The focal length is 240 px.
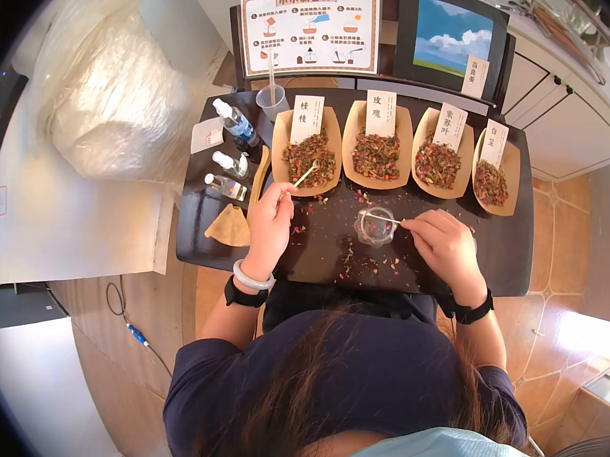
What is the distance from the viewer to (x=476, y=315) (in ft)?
0.826

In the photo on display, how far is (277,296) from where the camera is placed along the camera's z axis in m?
0.459

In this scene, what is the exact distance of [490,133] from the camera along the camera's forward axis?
1.077 ft

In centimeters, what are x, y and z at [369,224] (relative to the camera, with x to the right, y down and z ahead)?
(11.2, -0.8, 39.4)

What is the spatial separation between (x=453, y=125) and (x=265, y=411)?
0.515 meters

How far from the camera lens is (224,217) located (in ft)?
1.426

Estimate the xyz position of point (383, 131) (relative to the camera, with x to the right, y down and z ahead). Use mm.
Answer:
(144, -183, 396)

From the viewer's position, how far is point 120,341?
117.7cm

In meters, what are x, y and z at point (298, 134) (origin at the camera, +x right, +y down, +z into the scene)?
(-0.015, -0.179, 0.423)

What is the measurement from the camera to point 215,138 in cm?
45.9

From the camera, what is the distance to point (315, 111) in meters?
0.397

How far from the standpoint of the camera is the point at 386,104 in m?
0.375

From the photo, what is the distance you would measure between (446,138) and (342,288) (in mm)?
349

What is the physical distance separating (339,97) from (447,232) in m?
0.343

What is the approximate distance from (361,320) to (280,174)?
282 mm

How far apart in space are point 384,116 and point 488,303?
367 mm

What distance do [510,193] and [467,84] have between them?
25.7 cm

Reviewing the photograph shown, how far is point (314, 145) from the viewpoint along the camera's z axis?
0.414 metres
